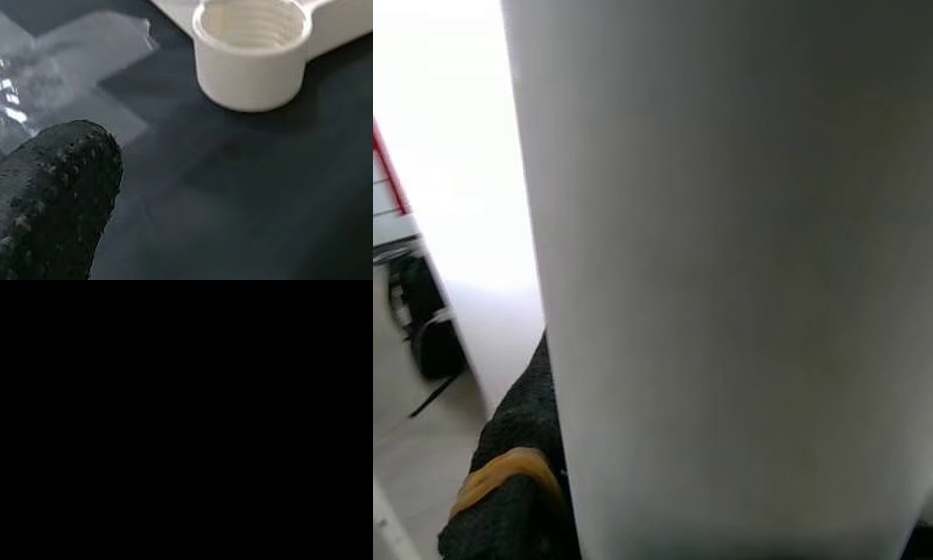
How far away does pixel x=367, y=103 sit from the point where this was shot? I'd say 23.4 centimeters.
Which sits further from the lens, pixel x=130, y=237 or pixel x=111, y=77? That's pixel x=111, y=77.
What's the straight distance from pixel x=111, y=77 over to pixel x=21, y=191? ~19.2 centimeters
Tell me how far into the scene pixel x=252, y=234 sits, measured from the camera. It's 19.2 centimeters away.
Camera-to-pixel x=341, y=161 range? I'd say 21.2 centimeters.
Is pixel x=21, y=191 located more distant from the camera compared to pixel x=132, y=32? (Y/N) N
